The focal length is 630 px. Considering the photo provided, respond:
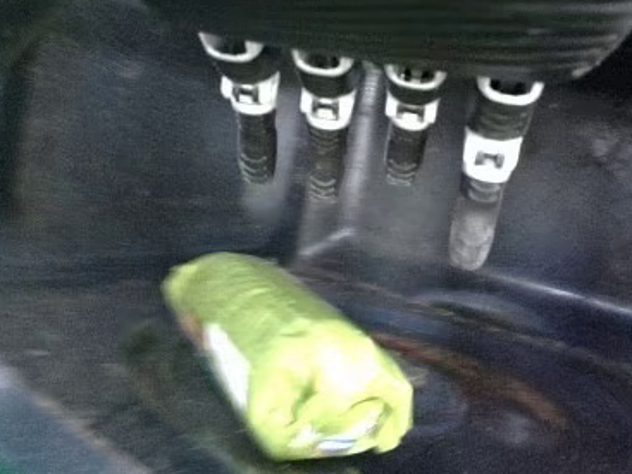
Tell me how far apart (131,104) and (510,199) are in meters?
0.261

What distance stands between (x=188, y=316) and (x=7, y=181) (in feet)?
0.364

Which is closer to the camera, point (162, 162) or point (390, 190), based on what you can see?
point (162, 162)

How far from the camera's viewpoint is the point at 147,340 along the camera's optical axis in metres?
0.272

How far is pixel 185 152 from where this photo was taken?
38.3 cm

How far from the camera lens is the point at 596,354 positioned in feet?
1.244

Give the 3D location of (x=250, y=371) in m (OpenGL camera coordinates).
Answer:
(-0.023, -0.046, -0.215)

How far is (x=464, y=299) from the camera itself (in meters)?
0.436

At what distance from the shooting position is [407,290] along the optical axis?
455mm

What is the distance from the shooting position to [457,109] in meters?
0.444

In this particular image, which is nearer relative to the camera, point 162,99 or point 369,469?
point 369,469

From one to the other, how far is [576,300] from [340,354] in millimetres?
262

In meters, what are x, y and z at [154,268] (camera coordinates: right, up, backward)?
(-0.097, -0.019, -0.373)

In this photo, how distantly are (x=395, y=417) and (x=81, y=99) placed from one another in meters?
0.223

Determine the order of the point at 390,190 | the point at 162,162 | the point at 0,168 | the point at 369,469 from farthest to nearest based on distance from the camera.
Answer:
the point at 390,190 > the point at 162,162 > the point at 0,168 > the point at 369,469

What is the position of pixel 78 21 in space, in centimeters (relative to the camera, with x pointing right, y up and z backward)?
(-12.1, 10.6, -29.1)

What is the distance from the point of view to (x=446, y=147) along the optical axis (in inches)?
17.76

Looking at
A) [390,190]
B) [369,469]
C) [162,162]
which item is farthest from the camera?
[390,190]

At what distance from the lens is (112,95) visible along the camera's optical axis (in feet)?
1.073

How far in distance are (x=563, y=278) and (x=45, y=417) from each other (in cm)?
34.0

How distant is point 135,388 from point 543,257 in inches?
11.83

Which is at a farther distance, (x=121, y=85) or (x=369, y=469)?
(x=121, y=85)

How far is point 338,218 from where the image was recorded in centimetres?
50.0
